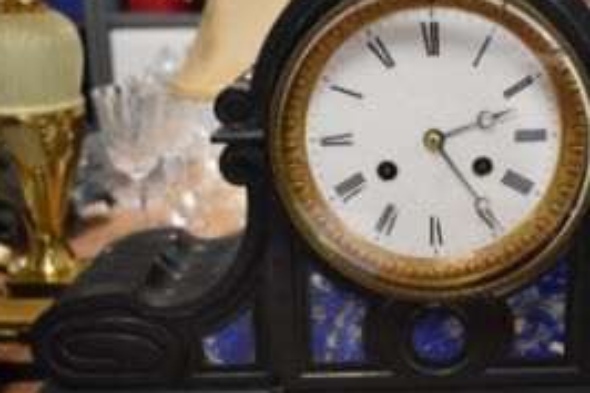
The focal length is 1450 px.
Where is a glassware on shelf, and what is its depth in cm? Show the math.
Location: (134, 129)
Endpoints: (127, 85), (147, 216)
Apparent size = sqrt((147 - 127)^2 + (216 - 85)^2) = 133 px
Actual size: about 12.1 cm
Depth = focal length * actual size / apparent size = 1450 * 12.1 / 133 = 131.9 cm
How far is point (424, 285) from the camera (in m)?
0.962
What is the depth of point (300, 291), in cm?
97.3
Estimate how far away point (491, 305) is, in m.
0.976
